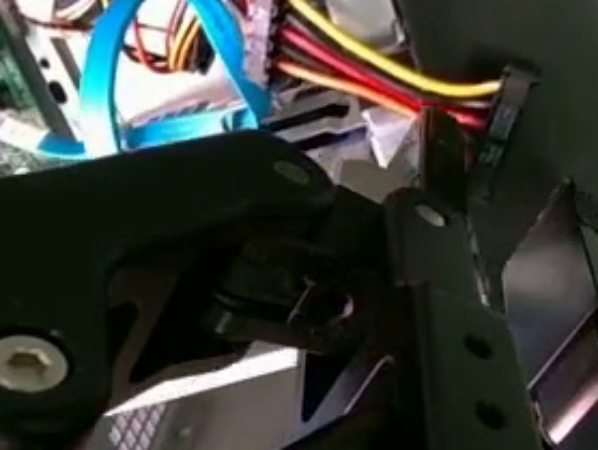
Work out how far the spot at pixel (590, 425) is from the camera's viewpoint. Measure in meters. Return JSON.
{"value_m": 0.112}

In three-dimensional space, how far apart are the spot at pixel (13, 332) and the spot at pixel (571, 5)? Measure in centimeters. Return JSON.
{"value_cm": 11.3}

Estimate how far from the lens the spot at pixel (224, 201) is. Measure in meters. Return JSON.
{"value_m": 0.102}

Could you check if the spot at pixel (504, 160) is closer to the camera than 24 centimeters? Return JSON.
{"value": true}

